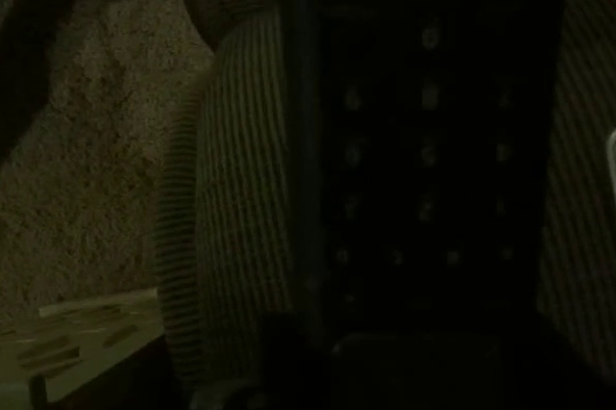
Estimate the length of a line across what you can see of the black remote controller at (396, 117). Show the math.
True span ≈ 4.5 cm
Edge pixels: (288, 122), (550, 110)
Span in the image = √((550 - 288)² + (122 - 110)²) = 262 px
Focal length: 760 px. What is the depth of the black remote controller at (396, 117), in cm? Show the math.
Distance = focal length × true span / span in the image = 760 × 4.5 / 262 = 13.1 cm
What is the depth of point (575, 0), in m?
0.370
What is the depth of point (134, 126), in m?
1.041
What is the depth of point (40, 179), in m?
1.059
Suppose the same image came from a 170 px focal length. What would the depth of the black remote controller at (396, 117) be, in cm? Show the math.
Distance = focal length × true span / span in the image = 170 × 4.5 / 262 = 2.9 cm
